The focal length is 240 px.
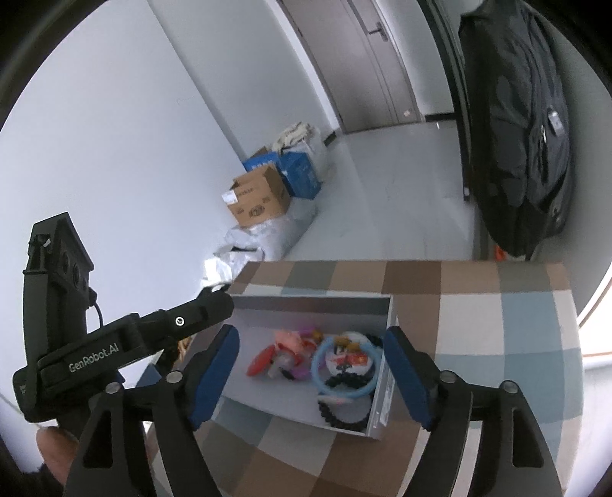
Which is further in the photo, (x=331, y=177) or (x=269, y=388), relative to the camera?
(x=331, y=177)

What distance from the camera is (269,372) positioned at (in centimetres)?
20.5

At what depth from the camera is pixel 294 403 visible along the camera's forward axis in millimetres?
183

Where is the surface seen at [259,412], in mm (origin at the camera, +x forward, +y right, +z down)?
(188, -51, 138)

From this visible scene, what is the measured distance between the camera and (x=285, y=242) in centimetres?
106.0

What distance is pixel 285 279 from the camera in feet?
1.014

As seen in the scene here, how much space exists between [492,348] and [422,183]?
1.137 meters

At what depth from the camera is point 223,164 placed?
110.5 centimetres

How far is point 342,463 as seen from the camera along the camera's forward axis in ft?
0.429

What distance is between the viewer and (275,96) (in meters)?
1.409

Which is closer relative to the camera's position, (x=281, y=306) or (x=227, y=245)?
(x=281, y=306)

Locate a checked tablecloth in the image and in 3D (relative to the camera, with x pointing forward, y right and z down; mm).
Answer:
[497,344], at (142, 152, 65)

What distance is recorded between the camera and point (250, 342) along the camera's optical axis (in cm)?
25.0

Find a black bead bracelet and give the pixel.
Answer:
(344, 419)

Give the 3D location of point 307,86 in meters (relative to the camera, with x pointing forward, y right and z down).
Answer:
(1.742, -0.047, -1.674)

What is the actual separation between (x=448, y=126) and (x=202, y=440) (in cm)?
230.7

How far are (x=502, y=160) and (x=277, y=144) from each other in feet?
4.219

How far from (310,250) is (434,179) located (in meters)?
0.749

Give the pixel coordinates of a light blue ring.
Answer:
(346,369)

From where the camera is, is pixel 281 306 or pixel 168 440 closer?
pixel 168 440
